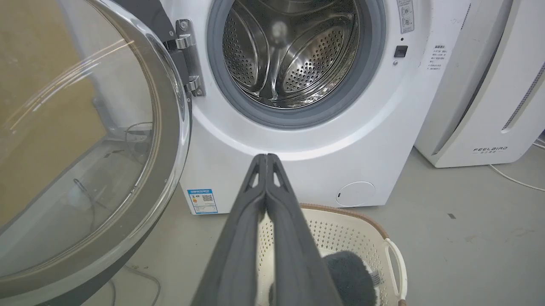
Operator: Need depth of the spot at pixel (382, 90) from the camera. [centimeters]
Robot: 44.6 centimeters
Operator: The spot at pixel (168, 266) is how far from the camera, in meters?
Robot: 0.547 meters
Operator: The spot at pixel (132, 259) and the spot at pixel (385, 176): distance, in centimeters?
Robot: 74.6 centimeters
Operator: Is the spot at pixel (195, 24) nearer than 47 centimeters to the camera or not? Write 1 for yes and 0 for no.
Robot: 1
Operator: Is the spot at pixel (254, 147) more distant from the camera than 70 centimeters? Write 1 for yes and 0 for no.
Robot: 0
